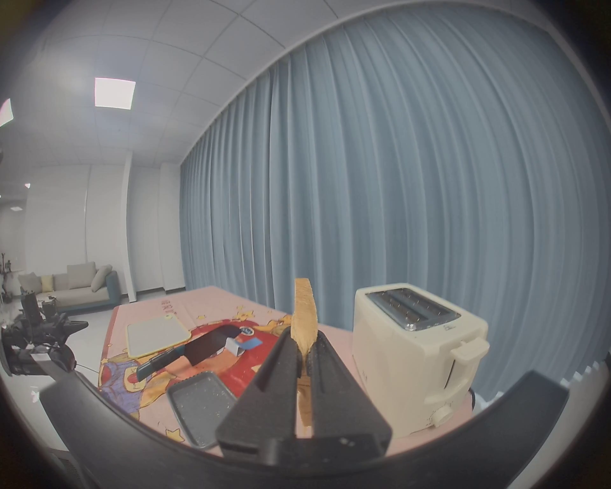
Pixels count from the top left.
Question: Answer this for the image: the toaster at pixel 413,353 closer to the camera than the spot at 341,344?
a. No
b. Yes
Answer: b.

